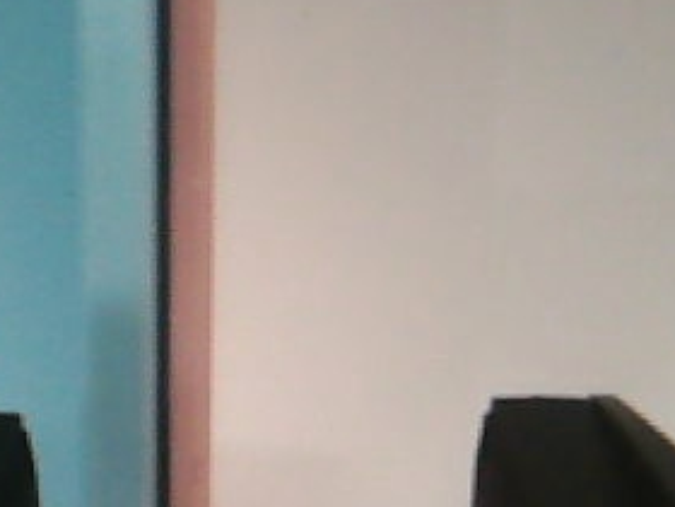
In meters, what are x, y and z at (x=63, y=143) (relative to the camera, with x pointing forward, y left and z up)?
(0.191, 0.045, 0.018)

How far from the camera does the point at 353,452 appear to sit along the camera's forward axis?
0.713 ft

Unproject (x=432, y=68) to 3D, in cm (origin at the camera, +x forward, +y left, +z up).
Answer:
(19.1, -1.5, 3.0)

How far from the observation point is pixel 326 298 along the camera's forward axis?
0.207m

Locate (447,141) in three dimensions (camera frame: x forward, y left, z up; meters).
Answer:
(0.195, -0.018, 0.018)

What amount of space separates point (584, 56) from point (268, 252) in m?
0.061

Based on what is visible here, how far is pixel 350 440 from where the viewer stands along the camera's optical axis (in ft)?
0.710

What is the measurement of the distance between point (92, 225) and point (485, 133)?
6.5 centimetres

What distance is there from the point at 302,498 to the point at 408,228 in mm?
56

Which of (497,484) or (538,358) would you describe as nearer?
(497,484)

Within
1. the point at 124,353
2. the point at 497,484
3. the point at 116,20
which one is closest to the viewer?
the point at 497,484

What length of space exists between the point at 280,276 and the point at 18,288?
0.146 ft

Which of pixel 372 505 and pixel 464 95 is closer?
pixel 464 95

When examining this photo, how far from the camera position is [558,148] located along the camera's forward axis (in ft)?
0.640

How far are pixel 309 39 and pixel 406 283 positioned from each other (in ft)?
0.146

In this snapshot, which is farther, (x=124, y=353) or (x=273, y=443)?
(x=273, y=443)

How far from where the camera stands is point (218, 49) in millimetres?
191

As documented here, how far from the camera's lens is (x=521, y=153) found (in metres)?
0.195

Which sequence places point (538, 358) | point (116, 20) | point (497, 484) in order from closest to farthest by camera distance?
point (497, 484) < point (116, 20) < point (538, 358)

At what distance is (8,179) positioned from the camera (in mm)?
190

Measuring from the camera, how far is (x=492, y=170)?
7.74 inches

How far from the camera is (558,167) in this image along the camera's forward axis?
196mm

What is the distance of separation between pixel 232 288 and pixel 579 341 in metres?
0.059
